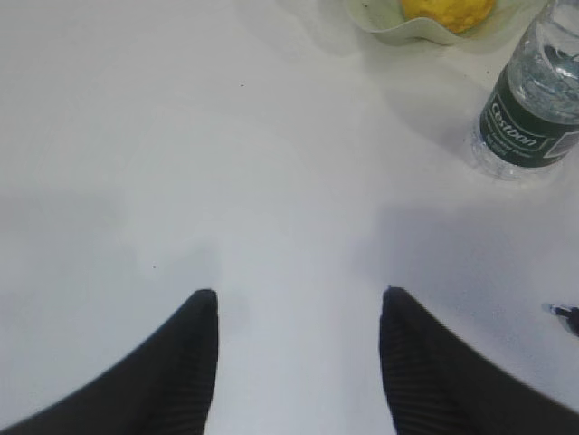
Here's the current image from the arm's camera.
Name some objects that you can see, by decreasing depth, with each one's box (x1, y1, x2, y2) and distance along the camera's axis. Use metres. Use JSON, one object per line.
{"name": "pale green bowl", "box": [344, 0, 536, 45], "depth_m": 0.372}
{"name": "small black object", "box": [550, 305, 579, 336], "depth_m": 0.276}
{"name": "clear plastic water bottle", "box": [472, 0, 579, 179], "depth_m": 0.248}

